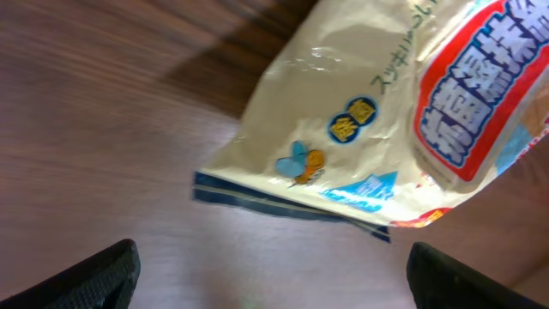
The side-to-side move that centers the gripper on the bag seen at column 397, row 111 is 48 millimetres to the right.
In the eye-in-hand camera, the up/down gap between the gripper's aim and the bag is 42 millimetres up.
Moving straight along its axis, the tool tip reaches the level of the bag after 32 millimetres.
